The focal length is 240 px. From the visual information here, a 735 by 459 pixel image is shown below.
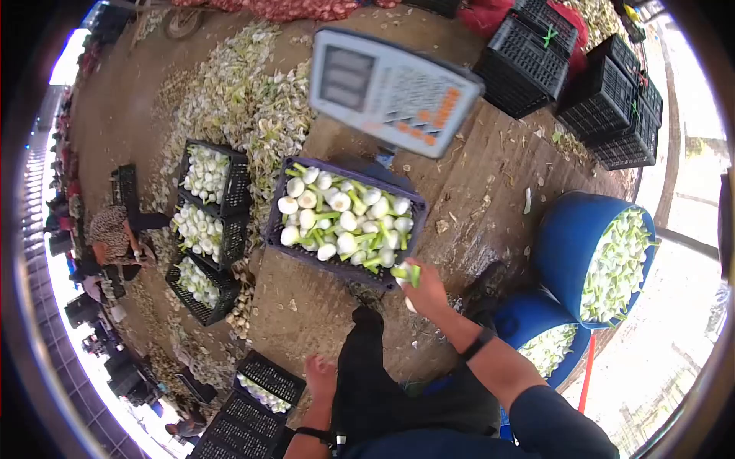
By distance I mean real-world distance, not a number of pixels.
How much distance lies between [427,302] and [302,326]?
953 millimetres

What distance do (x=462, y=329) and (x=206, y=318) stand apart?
1.324 metres

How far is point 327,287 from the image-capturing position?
1.097 metres

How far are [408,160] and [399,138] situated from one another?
2.077ft

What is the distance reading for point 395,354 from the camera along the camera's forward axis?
1.153 meters

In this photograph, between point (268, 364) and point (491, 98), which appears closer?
point (491, 98)

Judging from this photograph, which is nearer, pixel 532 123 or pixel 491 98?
pixel 491 98

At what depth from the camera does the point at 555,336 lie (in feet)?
2.861

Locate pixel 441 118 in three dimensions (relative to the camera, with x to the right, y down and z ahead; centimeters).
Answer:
(8.6, -14.8, 29.6)

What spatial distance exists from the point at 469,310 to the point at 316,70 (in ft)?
3.370

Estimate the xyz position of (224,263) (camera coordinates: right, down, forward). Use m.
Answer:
(-0.813, 0.197, 1.048)

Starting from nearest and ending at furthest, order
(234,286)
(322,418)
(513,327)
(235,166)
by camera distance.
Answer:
(322,418), (513,327), (235,166), (234,286)

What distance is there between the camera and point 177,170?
1229 mm

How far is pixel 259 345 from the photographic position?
3.991ft

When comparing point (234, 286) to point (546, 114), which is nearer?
point (546, 114)

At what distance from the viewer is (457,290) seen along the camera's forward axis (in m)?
1.057

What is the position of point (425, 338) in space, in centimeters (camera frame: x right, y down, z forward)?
(24.6, 58.6, 111.6)

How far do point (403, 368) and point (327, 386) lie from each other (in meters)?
0.878

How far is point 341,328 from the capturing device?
1.130 metres

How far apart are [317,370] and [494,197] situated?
95.2cm

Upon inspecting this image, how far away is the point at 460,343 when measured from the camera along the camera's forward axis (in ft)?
1.349

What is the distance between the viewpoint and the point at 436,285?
48.8 cm

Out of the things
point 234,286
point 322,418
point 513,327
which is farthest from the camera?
point 234,286
